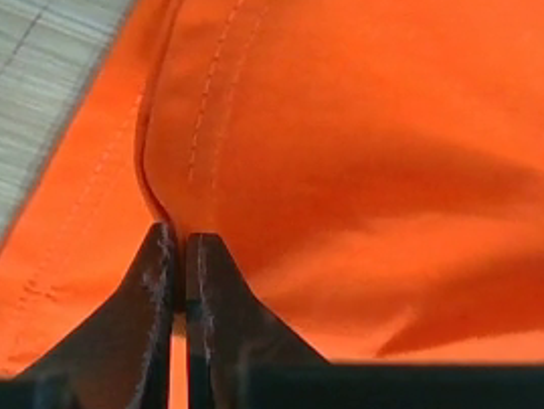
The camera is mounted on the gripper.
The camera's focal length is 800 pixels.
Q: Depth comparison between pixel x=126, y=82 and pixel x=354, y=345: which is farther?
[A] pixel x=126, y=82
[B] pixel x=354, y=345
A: [B] pixel x=354, y=345
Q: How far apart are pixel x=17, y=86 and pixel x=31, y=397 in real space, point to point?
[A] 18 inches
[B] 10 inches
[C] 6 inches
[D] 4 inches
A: [C] 6 inches
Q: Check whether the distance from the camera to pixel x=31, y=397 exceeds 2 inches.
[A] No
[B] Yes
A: [A] No
